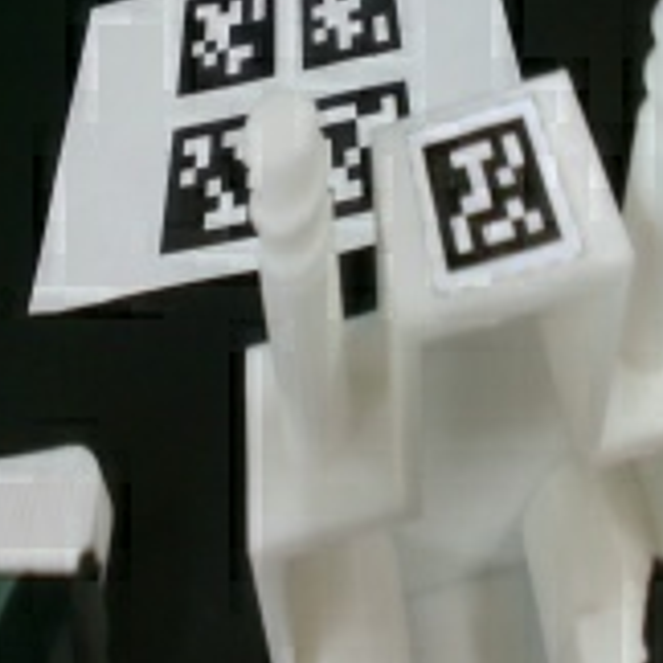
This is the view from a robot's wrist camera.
measured depth of pixel 124,26: 13.4 inches.
depth at the upright peg at 292,218: 4.1 inches.
pixel 656,366 camera distance: 5.1 inches.
real distance pixel 67,333 to the upright peg at 292,218: 7.1 inches.
depth of pixel 67,333: 10.1 inches.
